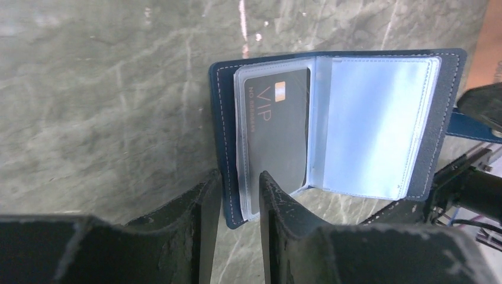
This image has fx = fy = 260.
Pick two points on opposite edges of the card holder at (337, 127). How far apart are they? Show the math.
Actual size ≈ 13.6 cm
Edge pixels: (217, 146), (448, 120)
Size in the image = √((448 - 217)² + (146 - 120)²) = 232 px
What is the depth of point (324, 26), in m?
0.17
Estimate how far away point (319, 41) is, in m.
0.17
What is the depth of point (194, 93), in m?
0.13
